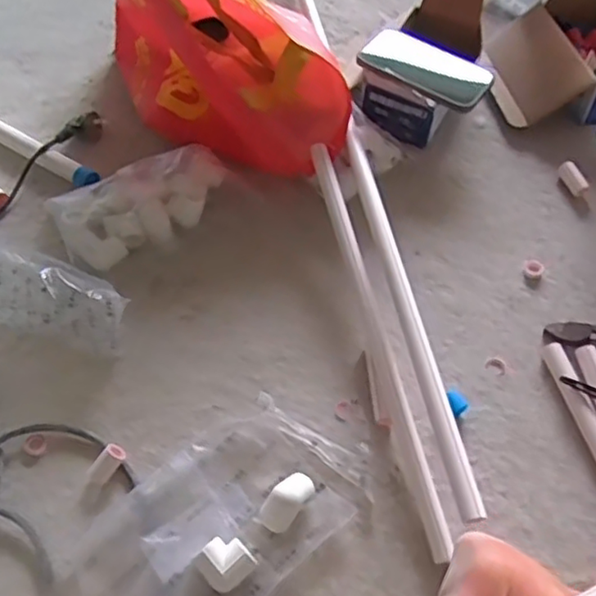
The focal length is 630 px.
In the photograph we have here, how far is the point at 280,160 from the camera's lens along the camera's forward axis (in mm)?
740

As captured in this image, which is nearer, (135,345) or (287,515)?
(287,515)

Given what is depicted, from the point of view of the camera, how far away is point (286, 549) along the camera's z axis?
556 mm

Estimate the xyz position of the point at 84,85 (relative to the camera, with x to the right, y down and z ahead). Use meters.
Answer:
(-0.308, -0.307, 0.909)

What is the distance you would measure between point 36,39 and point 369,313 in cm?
70.1

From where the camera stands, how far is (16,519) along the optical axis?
0.577 m

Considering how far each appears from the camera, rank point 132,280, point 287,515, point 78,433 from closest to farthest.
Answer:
point 287,515, point 78,433, point 132,280

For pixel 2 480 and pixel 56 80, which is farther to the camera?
pixel 56 80

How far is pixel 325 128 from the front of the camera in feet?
2.489

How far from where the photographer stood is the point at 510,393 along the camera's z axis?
2.098ft

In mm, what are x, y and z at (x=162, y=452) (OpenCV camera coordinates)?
(-132, 151, 615)

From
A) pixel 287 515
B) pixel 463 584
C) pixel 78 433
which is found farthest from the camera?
pixel 78 433

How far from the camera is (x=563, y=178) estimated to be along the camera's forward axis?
2.589 feet

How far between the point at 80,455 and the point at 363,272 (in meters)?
0.343

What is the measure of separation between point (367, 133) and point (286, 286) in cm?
21.2

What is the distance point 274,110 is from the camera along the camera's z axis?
762 mm

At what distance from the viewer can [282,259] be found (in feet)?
2.446

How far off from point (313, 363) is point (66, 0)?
769mm

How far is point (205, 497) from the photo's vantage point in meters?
0.581

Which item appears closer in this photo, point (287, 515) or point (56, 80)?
point (287, 515)

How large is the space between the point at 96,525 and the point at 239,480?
0.134 m

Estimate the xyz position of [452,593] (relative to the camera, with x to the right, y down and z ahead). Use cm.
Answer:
(5.2, 9.9, 21.1)

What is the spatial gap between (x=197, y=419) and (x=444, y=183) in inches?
16.55
